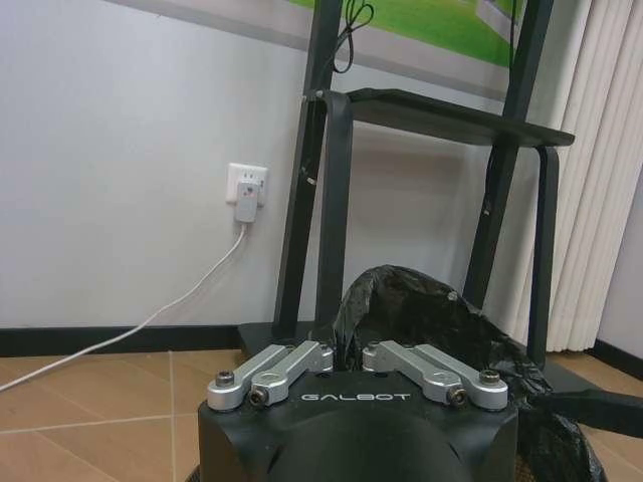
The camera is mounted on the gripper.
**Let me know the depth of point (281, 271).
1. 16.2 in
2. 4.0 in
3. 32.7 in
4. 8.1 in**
3

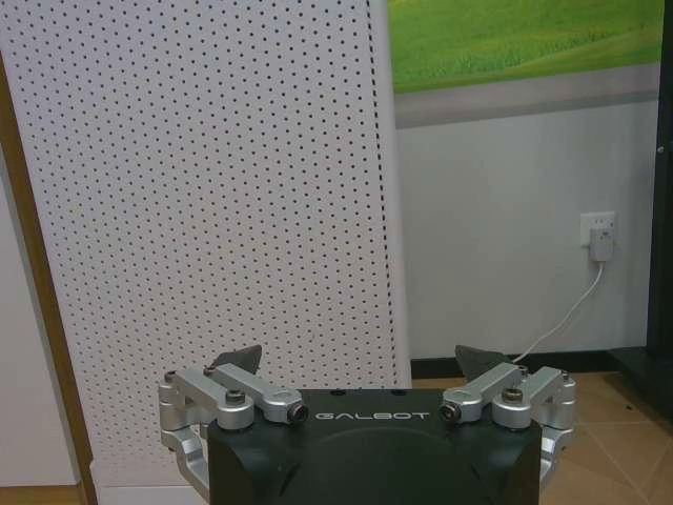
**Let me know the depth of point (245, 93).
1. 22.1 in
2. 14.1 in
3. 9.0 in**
1

